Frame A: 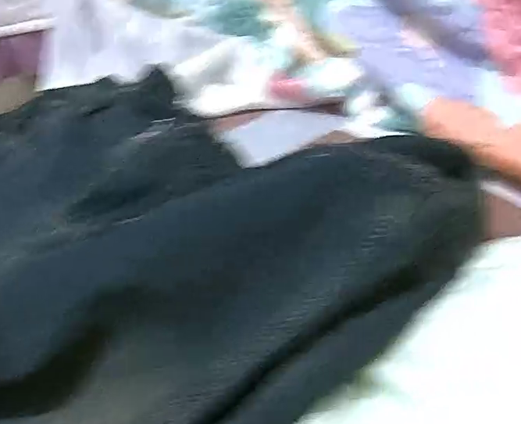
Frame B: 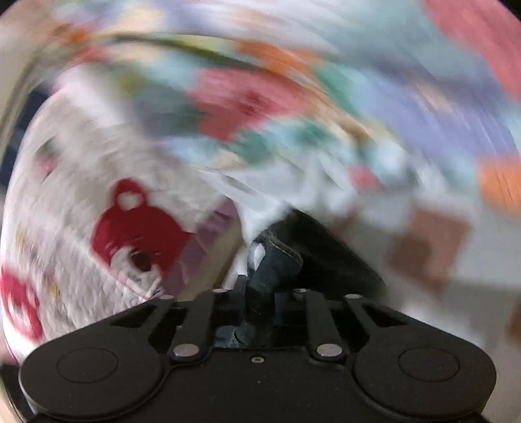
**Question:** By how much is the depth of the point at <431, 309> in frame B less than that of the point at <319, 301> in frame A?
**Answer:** 7.8 cm

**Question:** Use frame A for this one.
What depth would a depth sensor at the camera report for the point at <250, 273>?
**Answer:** 23.9 cm

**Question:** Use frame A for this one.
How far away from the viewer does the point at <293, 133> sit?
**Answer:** 44.6 cm

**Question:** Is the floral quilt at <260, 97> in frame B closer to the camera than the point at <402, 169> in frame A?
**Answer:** Nope

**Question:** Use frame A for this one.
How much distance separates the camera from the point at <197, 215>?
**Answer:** 25.6 cm

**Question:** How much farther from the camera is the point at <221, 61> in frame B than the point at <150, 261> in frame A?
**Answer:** 5.7 cm

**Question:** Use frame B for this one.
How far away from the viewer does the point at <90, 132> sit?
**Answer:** 35.5 cm

